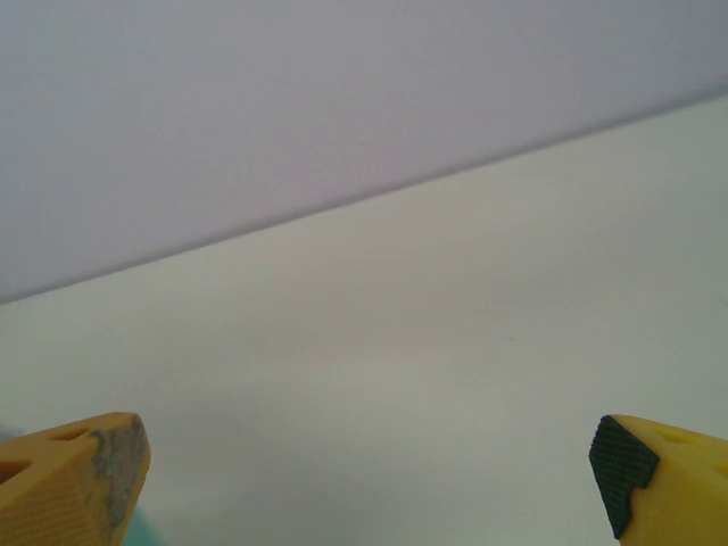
<question>I want to know how far the point at (223, 354) is from the camera. I need it in centimetres. A rough figure will do.</question>
<answer>48 centimetres.</answer>
<question>Report the depth value at the point at (543, 325). I need it in centimetres. A rough figure will do.</question>
<answer>38 centimetres.</answer>
<question>How do the point at (84, 415) and the point at (282, 491) compare, which is closer to the camera?</question>
<answer>The point at (282, 491).</answer>
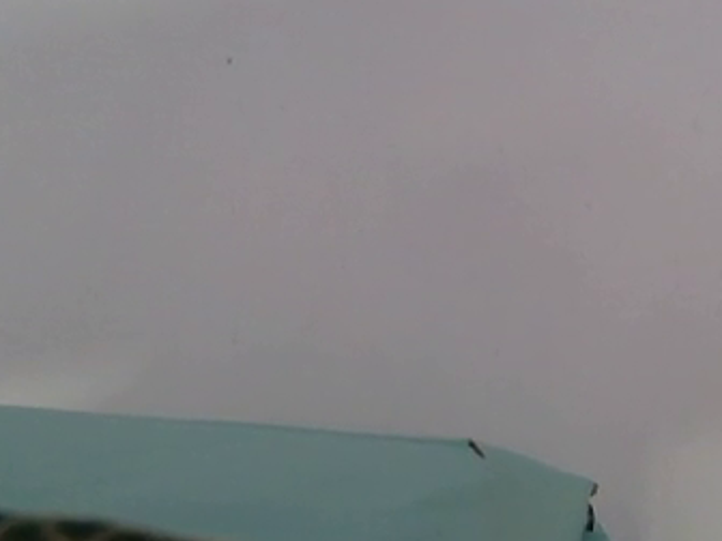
<question>I want to know how far the point at (508, 129) is from the camera. I need it in centimetres. A rough figure will do.</question>
<answer>24 centimetres.</answer>
<question>Report the depth value at the point at (334, 402). I need it in centimetres. A rough figure will do.</question>
<answer>22 centimetres.</answer>
<question>How do the point at (276, 24) and the point at (720, 355) compare, which is closer to the camera?</question>
<answer>The point at (720, 355).</answer>
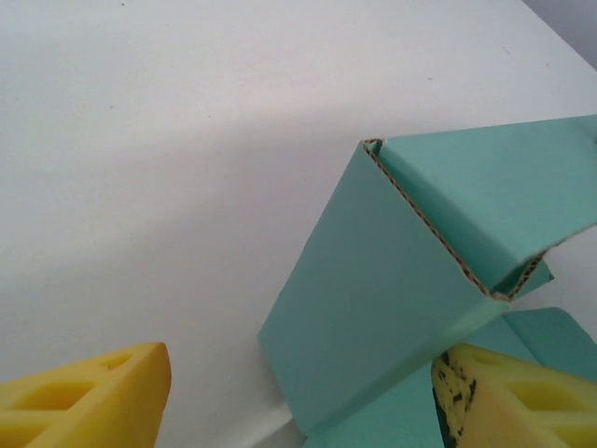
<question>I want to know how far the point at (29, 401) is from the camera. I need it in centimetres. A rough figure will do.</question>
<answer>7 centimetres.</answer>
<question>Report the depth value at the point at (112, 73). I need it in centimetres. A rough figure will do.</question>
<answer>20 centimetres.</answer>
<question>How do the point at (573, 280) and the point at (283, 188) compare, which is closer to the camera?</question>
<answer>The point at (283, 188).</answer>
